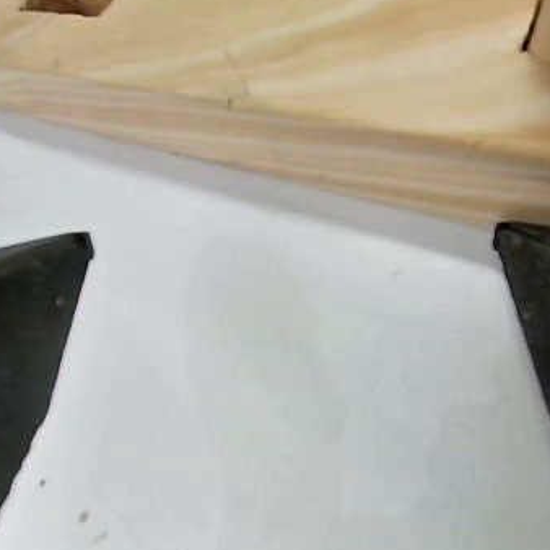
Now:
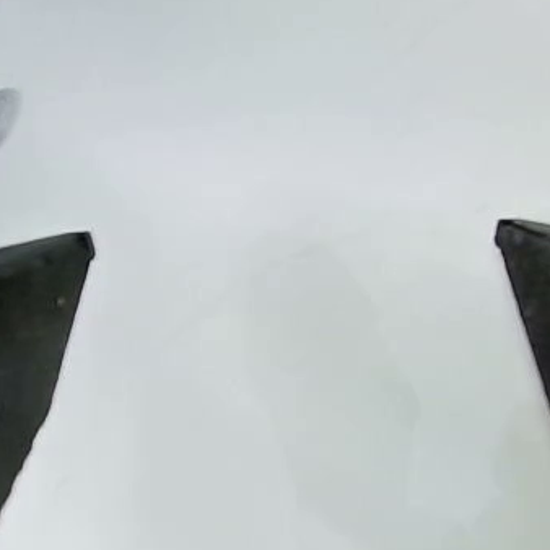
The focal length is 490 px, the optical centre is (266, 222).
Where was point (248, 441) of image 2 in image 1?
out of view
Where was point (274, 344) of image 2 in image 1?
hidden
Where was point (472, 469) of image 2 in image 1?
[98, 341]
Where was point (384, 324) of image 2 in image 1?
hidden
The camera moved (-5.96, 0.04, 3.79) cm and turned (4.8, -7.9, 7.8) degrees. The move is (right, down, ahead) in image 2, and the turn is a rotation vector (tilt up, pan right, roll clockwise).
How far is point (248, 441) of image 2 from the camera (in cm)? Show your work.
Match in image 1: out of view, so can't triangulate
Depth ≈ 11.7 cm
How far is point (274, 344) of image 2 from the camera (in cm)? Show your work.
Match in image 1: hidden, so can't triangulate
Depth ≈ 12.6 cm
